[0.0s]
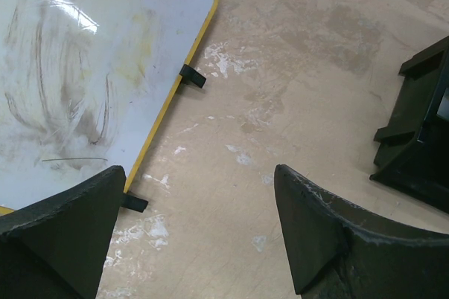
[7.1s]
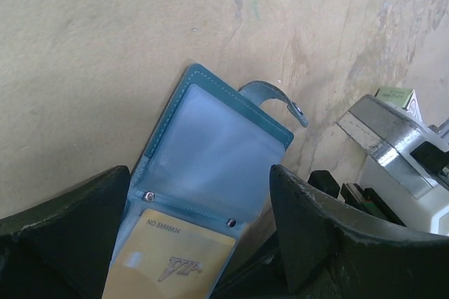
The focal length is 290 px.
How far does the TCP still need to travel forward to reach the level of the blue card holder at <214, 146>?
2.4 cm.
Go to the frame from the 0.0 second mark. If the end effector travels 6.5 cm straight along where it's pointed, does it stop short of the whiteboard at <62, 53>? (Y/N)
Y.
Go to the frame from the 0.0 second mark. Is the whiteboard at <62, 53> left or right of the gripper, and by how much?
12.7 cm left.
